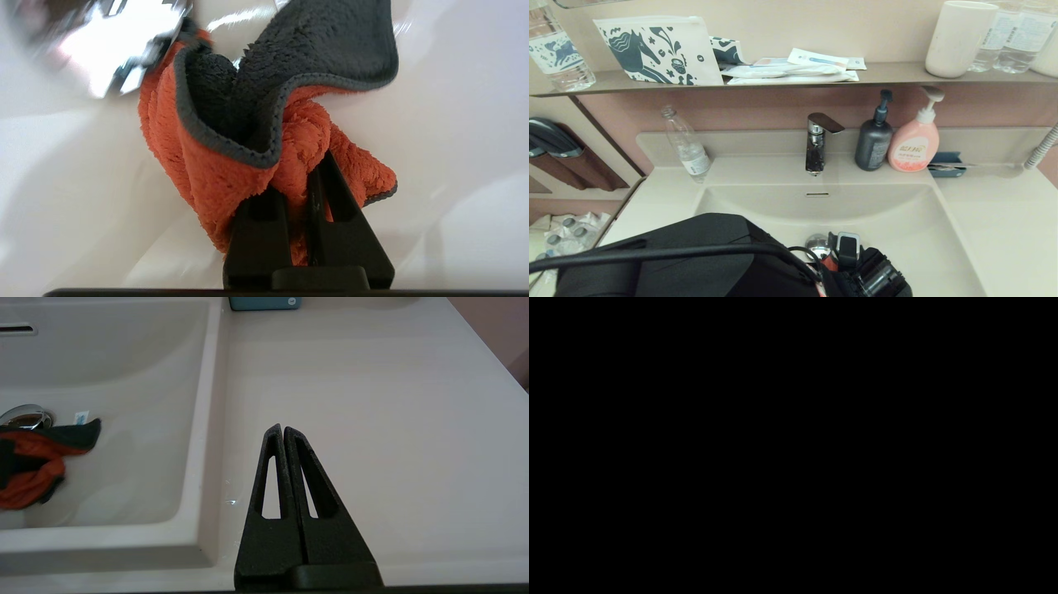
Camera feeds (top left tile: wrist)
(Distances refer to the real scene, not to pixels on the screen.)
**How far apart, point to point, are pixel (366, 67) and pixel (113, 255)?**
approx. 164 mm

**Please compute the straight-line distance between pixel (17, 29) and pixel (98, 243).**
approx. 115 mm

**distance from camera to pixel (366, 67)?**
approx. 130 mm

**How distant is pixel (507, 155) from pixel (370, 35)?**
approx. 100 mm

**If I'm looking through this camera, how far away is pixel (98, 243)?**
approx. 143 mm

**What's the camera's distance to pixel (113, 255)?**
approx. 144 mm

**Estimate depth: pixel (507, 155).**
approx. 145 mm

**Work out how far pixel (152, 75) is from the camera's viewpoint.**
approx. 129 mm

